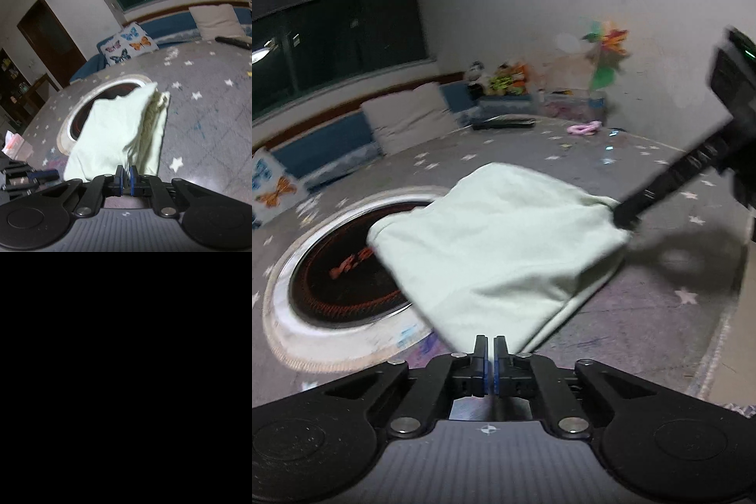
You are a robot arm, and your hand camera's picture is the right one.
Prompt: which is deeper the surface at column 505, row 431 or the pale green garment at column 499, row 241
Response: pale green garment at column 499, row 241

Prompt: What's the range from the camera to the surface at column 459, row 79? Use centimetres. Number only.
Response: 227.8

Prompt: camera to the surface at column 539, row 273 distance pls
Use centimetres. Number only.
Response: 20.6

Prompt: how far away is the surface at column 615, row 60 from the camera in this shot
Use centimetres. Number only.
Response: 130.5

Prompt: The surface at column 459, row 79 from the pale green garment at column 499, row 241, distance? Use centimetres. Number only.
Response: 259.3

